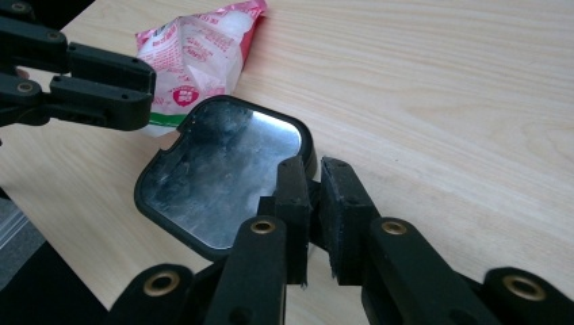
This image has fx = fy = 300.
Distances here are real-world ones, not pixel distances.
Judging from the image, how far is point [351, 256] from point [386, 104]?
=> roughly 18.6 cm
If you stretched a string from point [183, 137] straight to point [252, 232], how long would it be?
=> Approximately 8.7 cm.
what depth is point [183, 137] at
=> Approximately 13.8 cm.
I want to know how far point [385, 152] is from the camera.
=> I'd estimate 21.6 cm.
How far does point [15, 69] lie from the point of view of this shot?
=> Approximately 14.8 cm.
